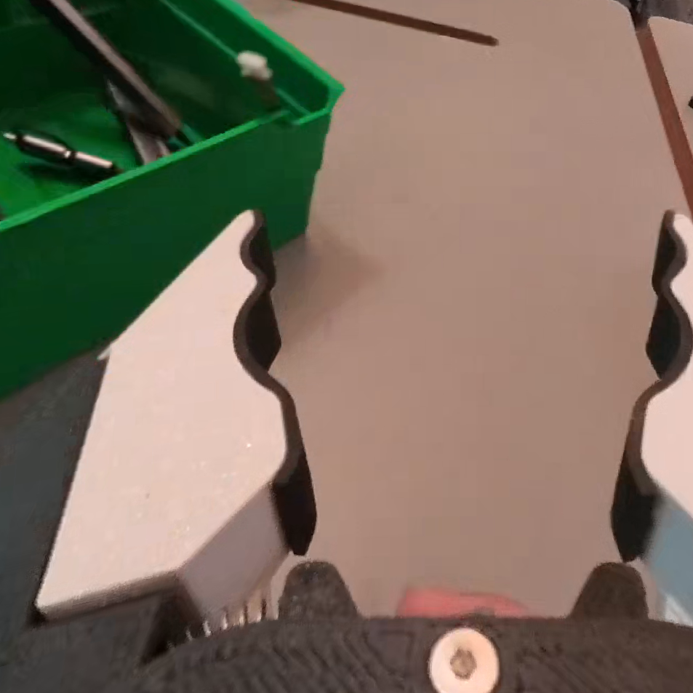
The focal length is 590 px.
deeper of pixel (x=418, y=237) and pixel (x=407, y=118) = pixel (x=407, y=118)
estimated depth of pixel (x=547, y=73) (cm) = 48.2
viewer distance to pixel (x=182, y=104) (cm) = 37.9
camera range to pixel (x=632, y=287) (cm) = 34.9
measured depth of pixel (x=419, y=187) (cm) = 38.7
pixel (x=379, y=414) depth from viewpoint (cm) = 29.7
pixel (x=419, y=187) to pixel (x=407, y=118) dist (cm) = 7.9
